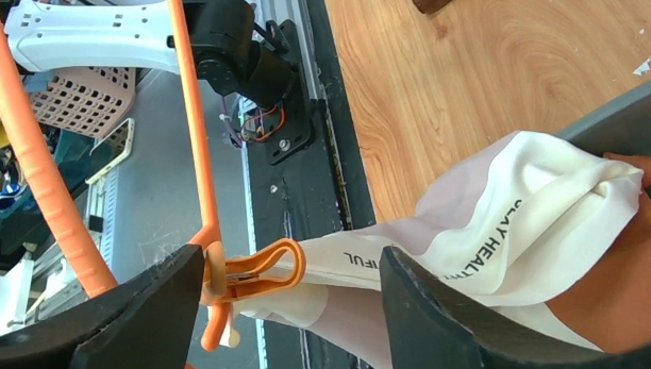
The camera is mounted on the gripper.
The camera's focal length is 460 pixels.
**Question:** 0.08 metres: is the orange clip at (257, 267) farther than that from the camera?
A) No
B) Yes
**Answer:** B

**Question:** From the beige fabric at (522, 232), how far is the orange clip at (257, 267)?
A) 0.165 metres
B) 0.077 metres
**Answer:** A

**Question:** Give me the range from the camera to the beige fabric at (522, 232).
A) 0.252 metres
B) 0.162 metres
**Answer:** A

**Question:** In three-dimensional space, how far apart are pixel (644, 237) and pixel (361, 121)?
A) 0.584 metres
B) 0.284 metres
C) 1.201 metres
**Answer:** B

**Question:** Looking at this photo, would you say pixel (563, 295) is nearer to the camera than pixel (213, 246)?
A) Yes
B) No
**Answer:** B

**Question:** How far is pixel (172, 222) from me, looking through this camera?
A) 1.175 metres
B) 0.654 metres
**Answer:** B

**Question:** Guess how far pixel (361, 121) is from the lens.
A) 0.233 metres
B) 0.472 metres
**Answer:** B

**Question:** Give the depth of pixel (644, 237) relative to the camera.
A) 0.365 metres
B) 0.233 metres
**Answer:** B

